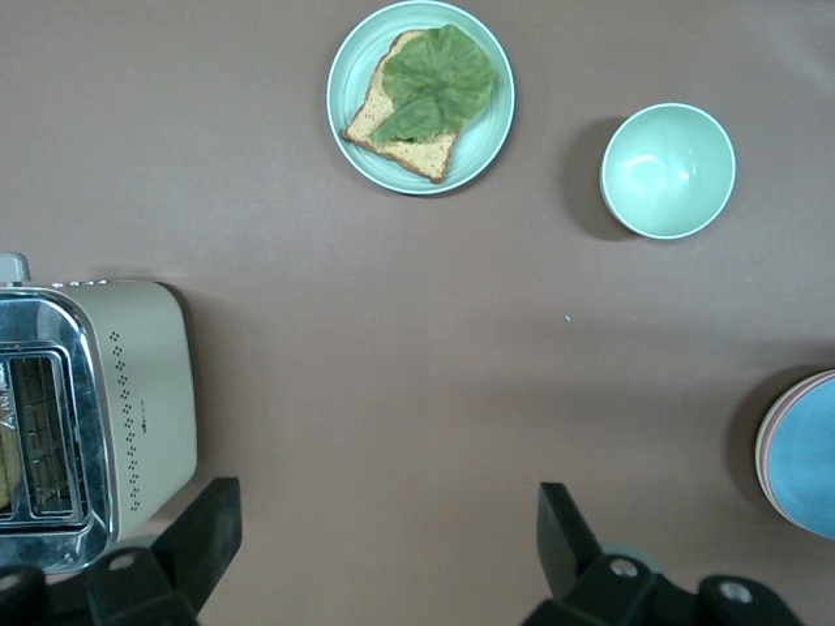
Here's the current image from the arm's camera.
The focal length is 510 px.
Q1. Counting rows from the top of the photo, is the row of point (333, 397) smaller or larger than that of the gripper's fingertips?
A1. Smaller.

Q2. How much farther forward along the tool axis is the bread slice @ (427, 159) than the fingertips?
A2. 39.5 cm.

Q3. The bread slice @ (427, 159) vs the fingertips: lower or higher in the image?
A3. Higher.

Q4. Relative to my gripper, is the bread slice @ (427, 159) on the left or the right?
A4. Right!

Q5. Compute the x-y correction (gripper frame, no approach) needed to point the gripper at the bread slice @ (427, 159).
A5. 1.6 cm right and 19.8 cm up.

